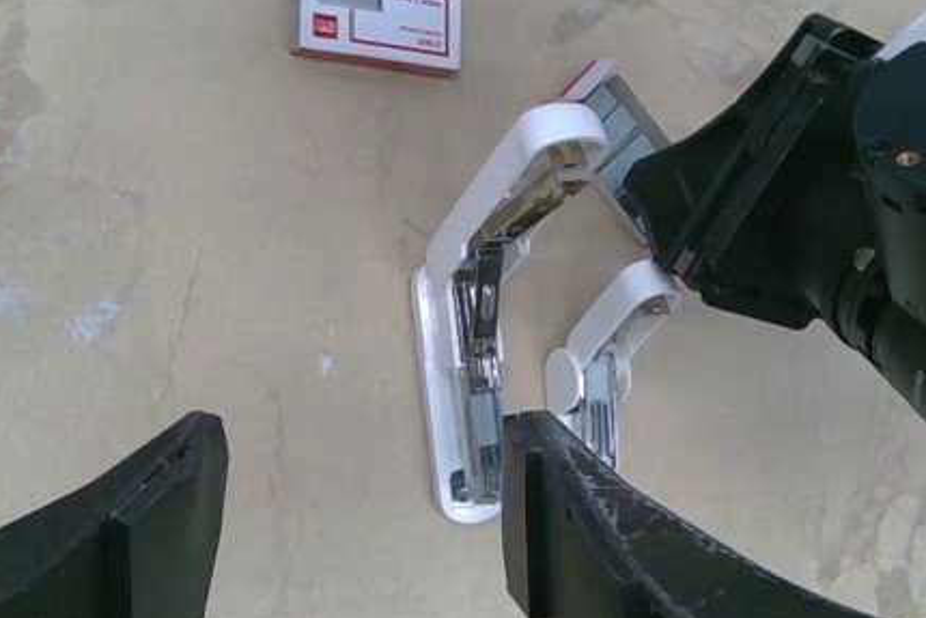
how far forward must the claw go to be level with the red-and-white box seen at (373, 18)
A rough figure will do.
Answer: 24 cm or so.
